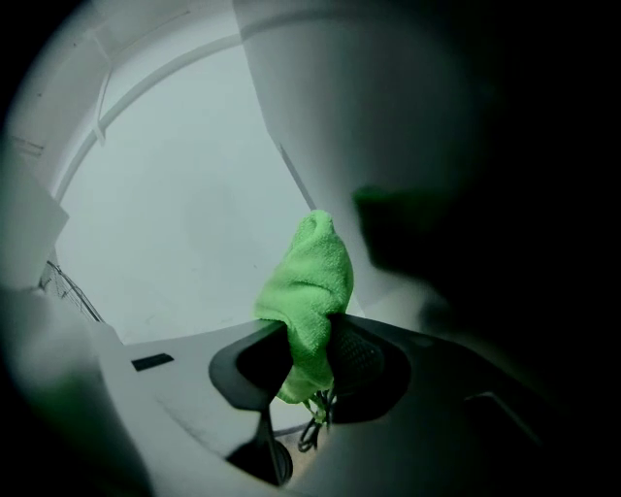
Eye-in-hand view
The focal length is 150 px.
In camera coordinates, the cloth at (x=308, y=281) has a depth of 8.9 centimeters.
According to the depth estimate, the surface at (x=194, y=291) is 40.5 centimeters from the camera.
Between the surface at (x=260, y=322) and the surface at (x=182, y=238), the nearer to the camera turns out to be the surface at (x=260, y=322).
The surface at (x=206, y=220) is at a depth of 40.4 centimeters.
